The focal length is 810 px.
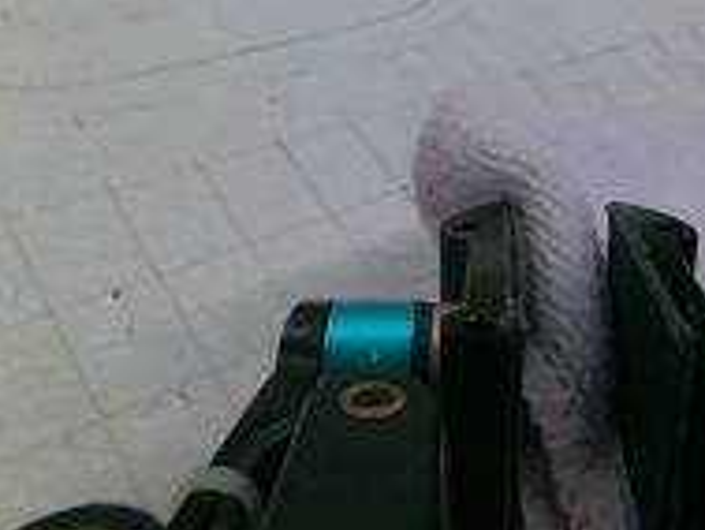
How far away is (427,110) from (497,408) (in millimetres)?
143

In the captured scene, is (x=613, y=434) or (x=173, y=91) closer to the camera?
(x=613, y=434)

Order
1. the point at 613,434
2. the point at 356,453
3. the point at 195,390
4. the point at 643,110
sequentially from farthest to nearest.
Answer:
the point at 643,110, the point at 195,390, the point at 613,434, the point at 356,453

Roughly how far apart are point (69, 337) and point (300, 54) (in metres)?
0.098

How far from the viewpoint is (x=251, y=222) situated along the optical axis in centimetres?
17.8

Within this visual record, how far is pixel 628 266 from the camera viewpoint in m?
0.093

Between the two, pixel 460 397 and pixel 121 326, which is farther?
pixel 121 326

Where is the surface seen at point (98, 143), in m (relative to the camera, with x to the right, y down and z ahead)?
(-0.054, -0.026, 0.185)

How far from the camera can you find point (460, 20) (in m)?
0.239

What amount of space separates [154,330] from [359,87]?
0.286ft

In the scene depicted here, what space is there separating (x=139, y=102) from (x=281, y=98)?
0.033m

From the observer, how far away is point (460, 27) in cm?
23.6

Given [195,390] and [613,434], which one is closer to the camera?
[613,434]

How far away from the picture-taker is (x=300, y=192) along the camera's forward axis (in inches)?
7.33

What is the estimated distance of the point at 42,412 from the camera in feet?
0.479

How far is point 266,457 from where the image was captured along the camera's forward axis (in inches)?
2.89

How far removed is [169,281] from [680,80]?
16.9 centimetres

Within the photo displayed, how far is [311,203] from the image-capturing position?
0.185 metres

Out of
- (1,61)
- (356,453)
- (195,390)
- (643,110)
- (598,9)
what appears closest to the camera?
(356,453)

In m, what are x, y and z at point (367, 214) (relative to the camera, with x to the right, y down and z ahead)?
(0.004, -0.012, 0.185)

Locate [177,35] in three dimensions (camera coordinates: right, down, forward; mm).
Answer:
(-43, -58, 211)

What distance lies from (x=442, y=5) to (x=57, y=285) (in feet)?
0.460

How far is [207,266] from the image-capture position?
0.169m
